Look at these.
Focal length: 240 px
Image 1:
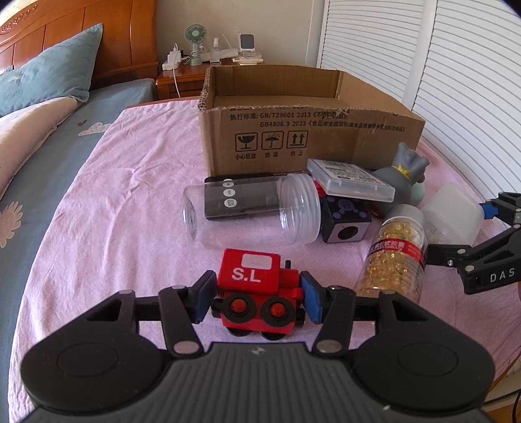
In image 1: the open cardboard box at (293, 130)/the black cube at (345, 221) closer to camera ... the black cube
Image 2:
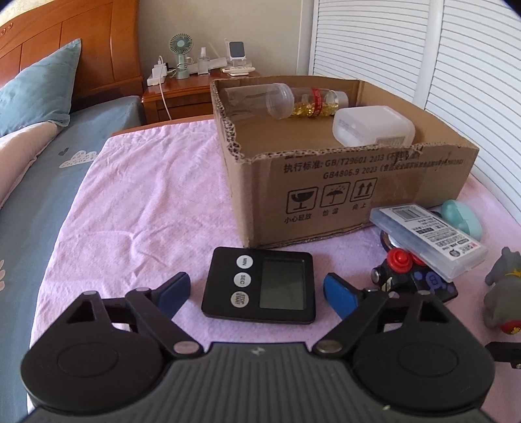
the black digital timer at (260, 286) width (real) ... 6.9 centimetres
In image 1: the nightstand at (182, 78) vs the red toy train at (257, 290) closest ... the red toy train
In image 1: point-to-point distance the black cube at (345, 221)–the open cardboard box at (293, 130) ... 9.6 centimetres
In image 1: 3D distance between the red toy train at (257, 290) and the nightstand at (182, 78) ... 90.4 centimetres
